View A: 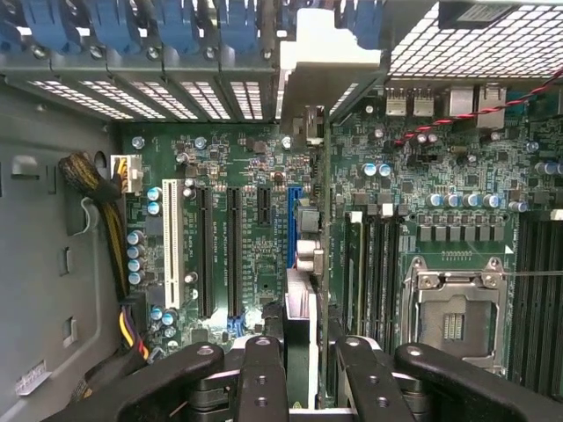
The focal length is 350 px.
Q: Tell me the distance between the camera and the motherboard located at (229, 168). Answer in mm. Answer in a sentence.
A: The camera is 235 mm from the motherboard located at (229, 168).
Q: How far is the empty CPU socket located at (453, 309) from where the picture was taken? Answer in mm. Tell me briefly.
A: 245 mm or so.
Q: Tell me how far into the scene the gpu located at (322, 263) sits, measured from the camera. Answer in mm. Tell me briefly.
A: 134 mm, roughly.
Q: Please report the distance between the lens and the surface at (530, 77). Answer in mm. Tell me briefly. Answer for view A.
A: About 197 mm from the camera.
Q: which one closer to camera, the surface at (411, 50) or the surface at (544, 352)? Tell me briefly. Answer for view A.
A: Looks like the surface at (411, 50).
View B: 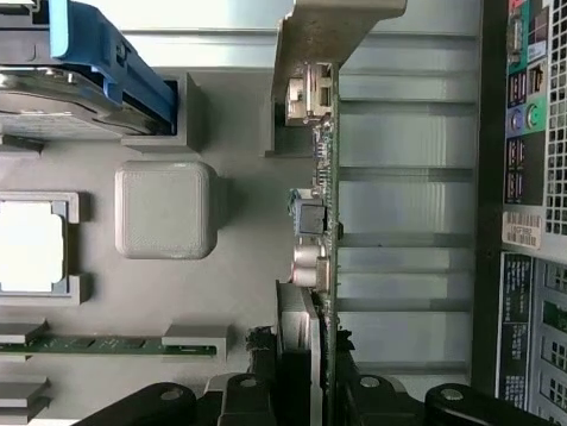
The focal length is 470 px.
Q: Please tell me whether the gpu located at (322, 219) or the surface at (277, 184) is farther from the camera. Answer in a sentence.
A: The surface at (277, 184) sits farther back.
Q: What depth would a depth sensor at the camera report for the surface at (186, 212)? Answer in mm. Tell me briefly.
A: 135 mm, roughly.
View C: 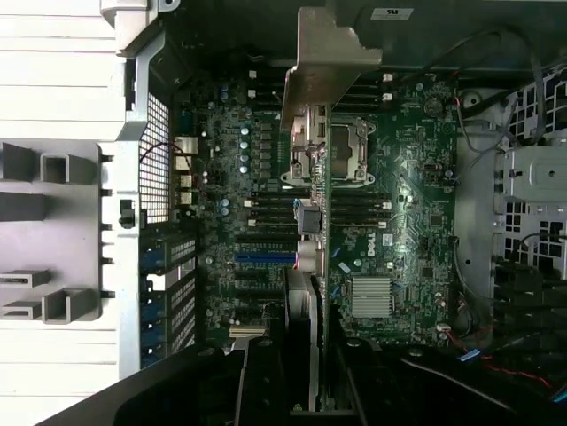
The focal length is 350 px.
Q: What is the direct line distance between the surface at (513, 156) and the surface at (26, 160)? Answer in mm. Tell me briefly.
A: ~500 mm
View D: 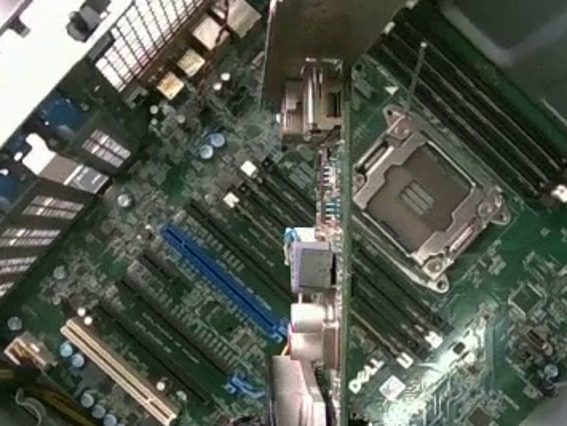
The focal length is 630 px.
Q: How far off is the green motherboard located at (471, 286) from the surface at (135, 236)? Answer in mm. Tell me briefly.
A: Roughly 208 mm.
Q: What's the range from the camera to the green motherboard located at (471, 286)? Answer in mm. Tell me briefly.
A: About 386 mm from the camera.
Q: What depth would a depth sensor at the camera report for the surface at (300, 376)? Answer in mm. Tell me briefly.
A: Somewhere near 144 mm.
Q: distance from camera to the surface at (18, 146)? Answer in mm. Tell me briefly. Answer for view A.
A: 146 mm or so.
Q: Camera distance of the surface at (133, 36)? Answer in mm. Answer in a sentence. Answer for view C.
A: I'd estimate 235 mm.
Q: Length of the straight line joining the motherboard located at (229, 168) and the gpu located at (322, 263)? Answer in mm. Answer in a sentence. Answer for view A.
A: They're about 124 mm apart.
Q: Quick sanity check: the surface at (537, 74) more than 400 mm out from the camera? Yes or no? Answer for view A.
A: No.
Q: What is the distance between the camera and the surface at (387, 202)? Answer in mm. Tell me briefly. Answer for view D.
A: 384 mm.
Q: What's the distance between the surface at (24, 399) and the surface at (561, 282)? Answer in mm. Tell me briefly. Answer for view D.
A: About 323 mm apart.
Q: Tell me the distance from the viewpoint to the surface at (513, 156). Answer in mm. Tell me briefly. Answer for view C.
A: Depth: 305 mm.
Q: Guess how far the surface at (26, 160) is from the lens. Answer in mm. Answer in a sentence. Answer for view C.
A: Its depth is about 388 mm.
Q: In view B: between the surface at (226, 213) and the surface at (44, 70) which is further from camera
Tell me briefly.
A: Farther: the surface at (226, 213)
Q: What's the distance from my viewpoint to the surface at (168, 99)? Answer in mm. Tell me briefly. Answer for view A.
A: About 168 mm from the camera.
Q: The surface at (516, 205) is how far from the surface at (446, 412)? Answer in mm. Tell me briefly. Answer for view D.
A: About 134 mm.
